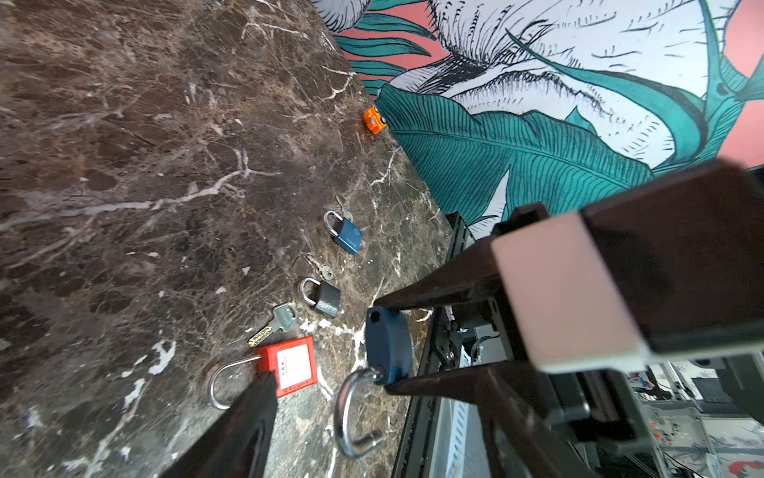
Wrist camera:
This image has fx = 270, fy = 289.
**Does the red padlock at (289, 366) have to be shifted right or left in the frame to come in line with the gripper?**
right

**Which sideways direction, as seen in the image, moves the gripper away from the key at (274, 324)?**
right

**With fingertips that can travel 1 inch in a straight line, would the gripper fail to reach the large blue padlock at (388, 343)? (yes/no)**
yes

**Does the key at (274, 324) lie farther from the camera than the large blue padlock at (388, 343), or closer to it?**
farther

**To reach where the red padlock at (289, 366) sits, must the large blue padlock at (388, 343) move closer to the camera or farther from the camera?**
farther

